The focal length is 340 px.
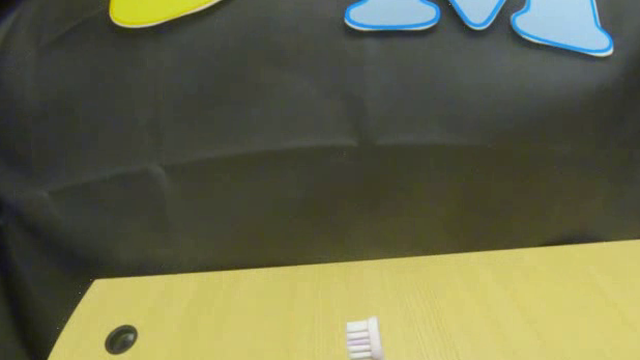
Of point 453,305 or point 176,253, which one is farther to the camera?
point 176,253

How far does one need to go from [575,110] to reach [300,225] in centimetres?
52.1

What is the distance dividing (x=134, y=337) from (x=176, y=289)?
0.412 ft

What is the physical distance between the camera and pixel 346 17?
42.6 centimetres

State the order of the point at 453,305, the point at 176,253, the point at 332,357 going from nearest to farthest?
the point at 332,357 < the point at 453,305 < the point at 176,253

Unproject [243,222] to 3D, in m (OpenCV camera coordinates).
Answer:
(-0.130, 0.076, 0.544)

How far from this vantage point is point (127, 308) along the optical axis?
0.453 metres

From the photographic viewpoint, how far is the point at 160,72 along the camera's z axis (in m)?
0.465

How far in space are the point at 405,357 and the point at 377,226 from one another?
25.7 centimetres

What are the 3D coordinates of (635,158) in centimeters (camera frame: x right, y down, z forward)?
(60.3, -10.7, 43.1)

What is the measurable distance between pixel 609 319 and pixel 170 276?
744mm

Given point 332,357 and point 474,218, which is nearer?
point 332,357

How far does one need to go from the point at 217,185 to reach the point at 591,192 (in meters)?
0.675

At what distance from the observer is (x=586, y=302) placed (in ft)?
1.138

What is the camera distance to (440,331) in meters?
0.353

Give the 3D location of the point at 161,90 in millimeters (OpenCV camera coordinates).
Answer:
(-259, -179, 475)

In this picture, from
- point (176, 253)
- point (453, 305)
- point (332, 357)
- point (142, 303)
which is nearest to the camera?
point (332, 357)

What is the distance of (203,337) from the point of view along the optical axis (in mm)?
384

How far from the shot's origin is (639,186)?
449 mm

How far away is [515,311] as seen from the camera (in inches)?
14.30

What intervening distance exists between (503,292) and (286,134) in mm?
425

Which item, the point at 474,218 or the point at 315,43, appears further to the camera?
the point at 474,218

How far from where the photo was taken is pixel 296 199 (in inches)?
20.71
